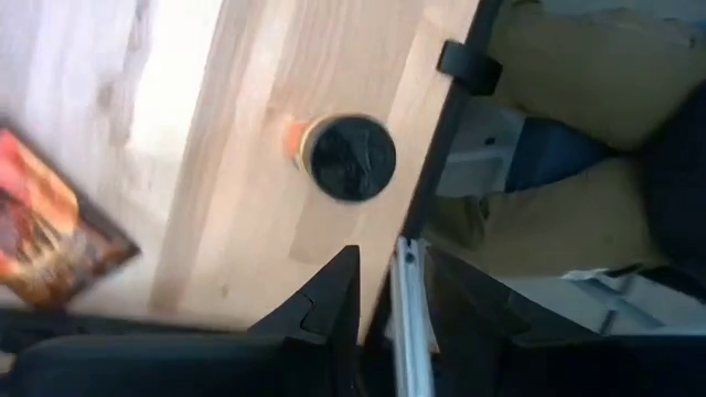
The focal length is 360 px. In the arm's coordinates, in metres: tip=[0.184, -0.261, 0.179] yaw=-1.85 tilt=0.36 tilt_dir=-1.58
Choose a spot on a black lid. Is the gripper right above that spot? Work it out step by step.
Black lid: pixel (354, 154)
Going straight down, the gripper lands at: (289, 170)
Error right in the image ≈ 0.014 m
Error up in the image ≈ 0.025 m
Image right, in the arm's axes = (cos(yaw), sin(yaw)) = (cos(-1.85), sin(-1.85)) = (-0.276, -0.961)
Image up, in the arm's axes = (-sin(yaw), cos(yaw)) = (0.961, -0.276)
Move = error right × image right + error up × image up = 0.014 × (-0.276, -0.961) + 0.025 × (0.961, -0.276) = (0.020, -0.020) m
New position = tip + move = (0.184, -0.261) + (0.020, -0.020) = (0.204, -0.281) m
Distance to move = √(0.020² + (-0.020)²) = 0.028 m
Lined up (within 0.02 m)? 0.028 ≥ 0.02, so no
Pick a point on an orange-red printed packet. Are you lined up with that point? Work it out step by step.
Orange-red printed packet: pixel (64, 246)
Going straight down, the gripper lands at: (289, 170)
Error right in the image ≈ -0.156 m
Error up in the image ≈ -0.045 m
Image right, in the arm's axes = (cos(yaw), sin(yaw)) = (cos(-1.85), sin(-1.85)) = (-0.276, -0.961)
Image up, in the arm's axes = (-sin(yaw), cos(yaw)) = (0.961, -0.276)
Move = error right × image right + error up × image up = -0.156 × (-0.276, -0.961) + (-0.045) × (0.961, -0.276) = (0.000, 0.162) m
New position = tip + move = (0.184, -0.261) + (0.000, 0.162) = (0.184, -0.099) m
Distance to move = √(0.000² + 0.162²) = 0.162 m
Lined up (within 0.02 m)? 0.162 ≥ 0.02, so no
